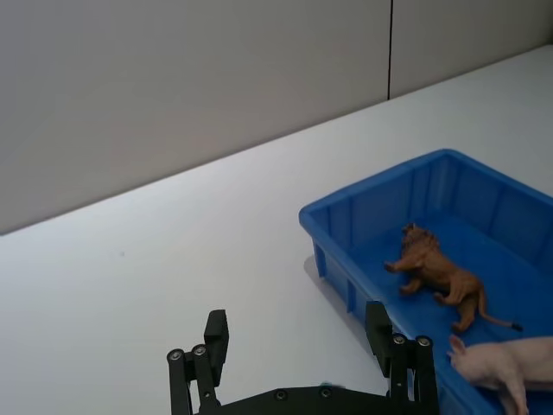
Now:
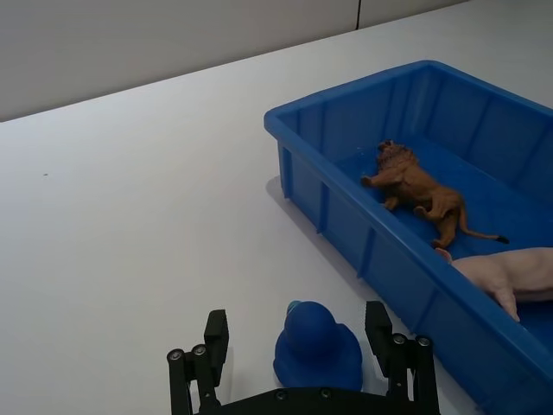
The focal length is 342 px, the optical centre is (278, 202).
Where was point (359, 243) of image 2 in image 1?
hidden
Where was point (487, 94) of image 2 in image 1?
[500, 184]
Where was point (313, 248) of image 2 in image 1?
[344, 326]
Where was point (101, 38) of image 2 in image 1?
[166, 132]
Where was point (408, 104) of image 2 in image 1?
[430, 187]
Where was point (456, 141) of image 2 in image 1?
[478, 220]
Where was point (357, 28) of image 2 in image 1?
[388, 98]
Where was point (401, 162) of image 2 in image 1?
[421, 247]
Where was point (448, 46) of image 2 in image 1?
[476, 113]
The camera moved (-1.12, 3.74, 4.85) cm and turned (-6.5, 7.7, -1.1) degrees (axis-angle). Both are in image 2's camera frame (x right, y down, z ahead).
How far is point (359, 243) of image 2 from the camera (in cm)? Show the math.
Match in image 1: hidden, so can't triangulate
Estimated depth ≈ 20.9 cm
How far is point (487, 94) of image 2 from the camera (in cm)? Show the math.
Match in image 1: (500, 184)
Lens distortion: small
With the camera's turn undone = (500, 184) rotated by (6.5, -7.7, 1.1) degrees = (442, 151)
Disparity in y = 151 - 94 = 57 px
Pixels from centre = 151 - 202 = -51 px
Depth = (focal length × move down - pixels from centre × move ahead) / disparity = (342 × 3.74 - (-51) × 4.85) / 57 = (1279.08 - (-247.35)) / 57 = 1526.43 / 57 = 26.8 cm
